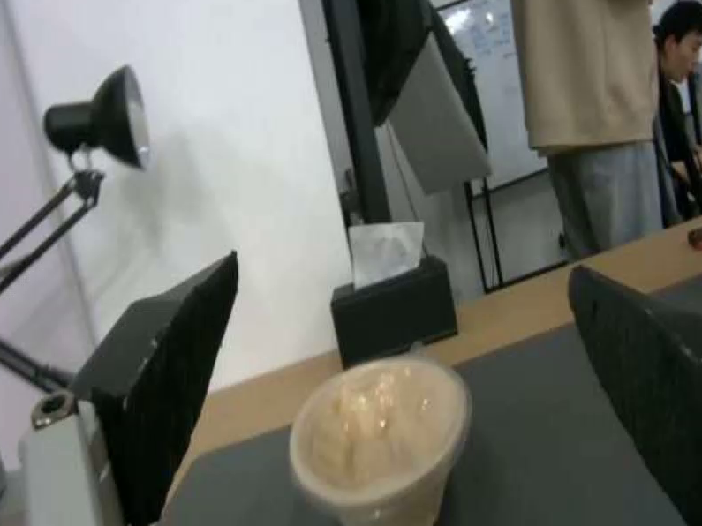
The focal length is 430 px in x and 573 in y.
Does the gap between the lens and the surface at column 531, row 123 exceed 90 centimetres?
yes
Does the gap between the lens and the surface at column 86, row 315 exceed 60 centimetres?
yes
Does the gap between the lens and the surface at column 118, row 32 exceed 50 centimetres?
yes
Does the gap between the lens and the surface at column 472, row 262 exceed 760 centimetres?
no
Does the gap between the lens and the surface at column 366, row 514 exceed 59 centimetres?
no
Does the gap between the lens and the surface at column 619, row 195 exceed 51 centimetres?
yes
